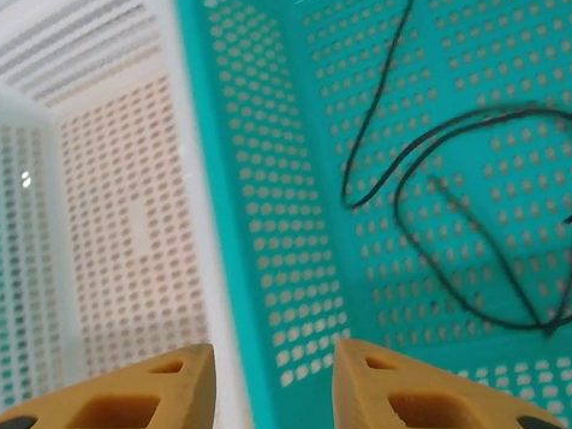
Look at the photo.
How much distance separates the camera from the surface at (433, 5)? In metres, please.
0.321 m
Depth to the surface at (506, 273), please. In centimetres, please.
29.1 cm
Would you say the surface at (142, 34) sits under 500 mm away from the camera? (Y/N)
Y
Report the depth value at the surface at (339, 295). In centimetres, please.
32.2 cm
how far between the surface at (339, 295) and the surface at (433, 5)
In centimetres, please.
20.8 cm
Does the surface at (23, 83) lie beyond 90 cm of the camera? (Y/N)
N
